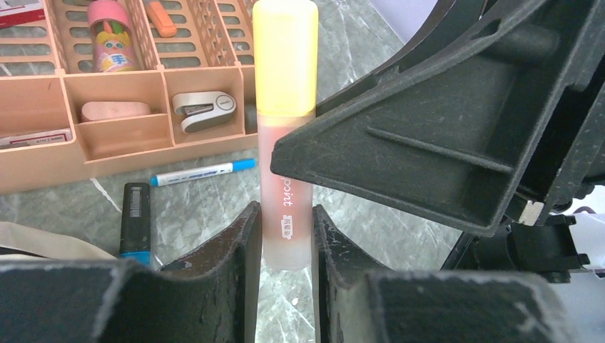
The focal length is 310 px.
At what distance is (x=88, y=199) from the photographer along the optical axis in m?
0.310

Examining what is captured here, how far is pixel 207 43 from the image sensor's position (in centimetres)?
40.2

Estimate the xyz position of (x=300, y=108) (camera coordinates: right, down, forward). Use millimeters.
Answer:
(-1, -25, 118)

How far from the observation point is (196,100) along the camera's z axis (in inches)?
13.43

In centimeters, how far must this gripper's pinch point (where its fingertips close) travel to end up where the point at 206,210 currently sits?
23.2

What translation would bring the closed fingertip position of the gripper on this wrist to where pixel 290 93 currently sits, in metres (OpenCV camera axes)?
(0.002, -0.048, -0.033)

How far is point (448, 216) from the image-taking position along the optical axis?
10.6 cm

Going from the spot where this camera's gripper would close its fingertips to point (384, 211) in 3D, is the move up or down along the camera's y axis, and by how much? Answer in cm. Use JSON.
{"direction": "down", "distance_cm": 3.9}

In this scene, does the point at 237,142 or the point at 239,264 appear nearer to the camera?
the point at 239,264

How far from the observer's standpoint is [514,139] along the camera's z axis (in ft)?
0.311

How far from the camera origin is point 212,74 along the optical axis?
12.95 inches

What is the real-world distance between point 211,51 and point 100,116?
0.163 m

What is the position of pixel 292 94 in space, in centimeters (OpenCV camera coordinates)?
(-0.4, -3.0, 11.6)

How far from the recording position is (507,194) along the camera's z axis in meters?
0.097

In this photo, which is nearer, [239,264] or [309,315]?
[239,264]

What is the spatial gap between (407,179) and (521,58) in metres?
0.049

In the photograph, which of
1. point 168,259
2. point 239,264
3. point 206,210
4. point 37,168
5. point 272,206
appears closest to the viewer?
point 239,264

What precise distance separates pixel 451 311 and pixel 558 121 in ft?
0.330

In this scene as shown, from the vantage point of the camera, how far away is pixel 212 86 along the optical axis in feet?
1.139

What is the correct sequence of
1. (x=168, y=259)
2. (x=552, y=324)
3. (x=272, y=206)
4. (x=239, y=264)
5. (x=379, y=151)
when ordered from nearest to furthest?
(x=552, y=324) < (x=239, y=264) < (x=379, y=151) < (x=272, y=206) < (x=168, y=259)

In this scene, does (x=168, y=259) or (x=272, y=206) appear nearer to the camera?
(x=272, y=206)

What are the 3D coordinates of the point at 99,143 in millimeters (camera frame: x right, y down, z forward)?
(-206, -30, 311)

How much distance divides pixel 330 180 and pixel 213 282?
61mm

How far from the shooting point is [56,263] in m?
0.035

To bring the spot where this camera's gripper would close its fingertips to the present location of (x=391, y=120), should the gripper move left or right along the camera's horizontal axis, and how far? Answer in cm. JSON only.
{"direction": "right", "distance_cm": 3.6}

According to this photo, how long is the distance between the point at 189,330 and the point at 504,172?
0.099 metres

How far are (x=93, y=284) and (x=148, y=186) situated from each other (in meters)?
0.330
